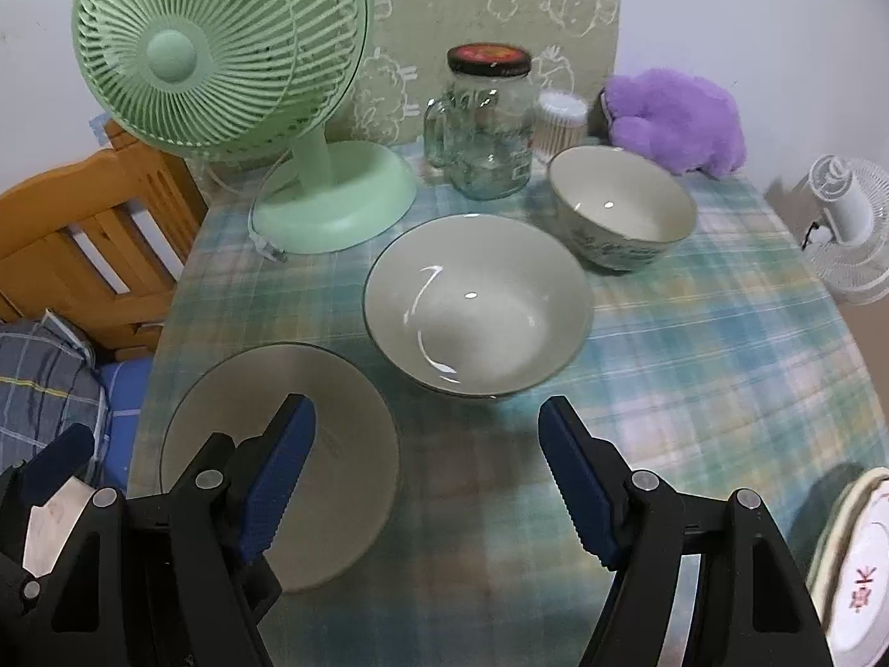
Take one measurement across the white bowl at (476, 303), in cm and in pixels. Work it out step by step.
Real size ~ 12.5 cm
Edges: (364, 305), (591, 305)
Apparent size = 591 - 364 = 227 px
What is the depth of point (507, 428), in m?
0.230
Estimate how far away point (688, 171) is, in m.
0.396
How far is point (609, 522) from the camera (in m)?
0.063
